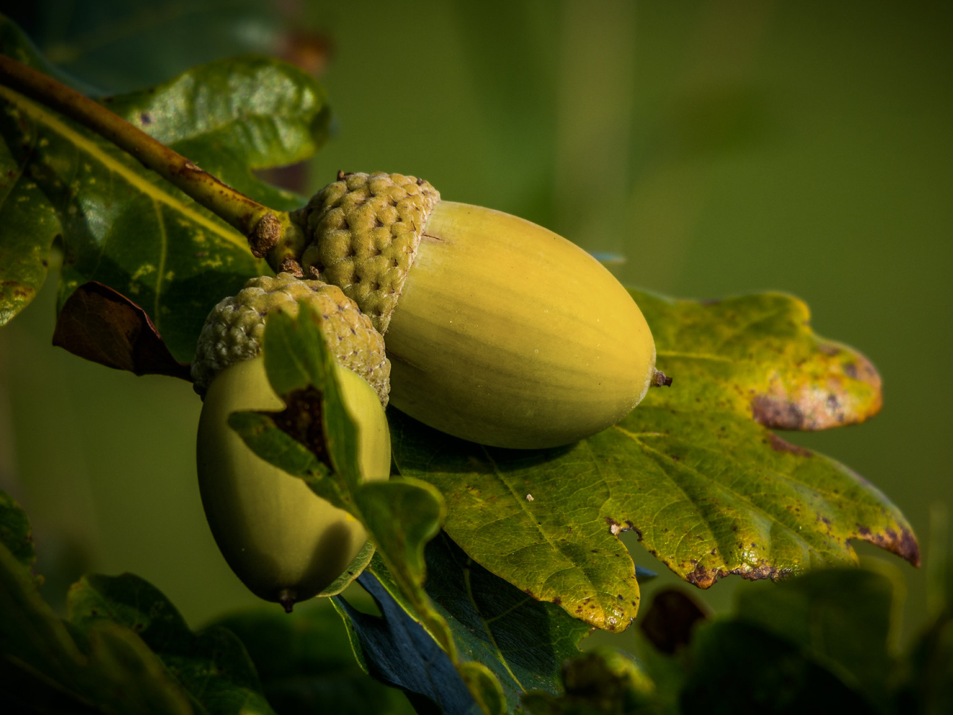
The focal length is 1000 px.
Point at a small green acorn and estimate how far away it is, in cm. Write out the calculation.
Position in the image: (480, 314)
Endpoints: (309, 202), (632, 408)
Size in the image = sqrt((632 - 309)^2 + (408 - 202)^2) = 383 px
Physical size ≈ 3.0 cm
Depth = focal length * physical size / size in the image = 1000 * 3.0 / 383 = 7.8 cm
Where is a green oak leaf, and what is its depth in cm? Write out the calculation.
Position in the image: (675, 467)
Endpoints: (446, 528), (876, 406)
Size in the image = sqrt((876 - 446)^2 + (528 - 406)^2) = 447 px
Physical size ≈ 3.8 cm
Depth = focal length * physical size / size in the image = 1000 * 3.8 / 447 = 8.5 cm
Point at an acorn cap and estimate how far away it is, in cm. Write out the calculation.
Position in the image: (285, 295)
Endpoints: (205, 324), (382, 337)
Size in the image = sqrt((382 - 205)^2 + (337 - 324)^2) = 177 px
Physical size ≈ 1.3 cm
Depth = focal length * physical size / size in the image = 1000 * 1.3 / 177 = 7.3 cm
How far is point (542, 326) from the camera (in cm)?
7.7
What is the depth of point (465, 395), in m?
0.078
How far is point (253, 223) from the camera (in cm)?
8.2
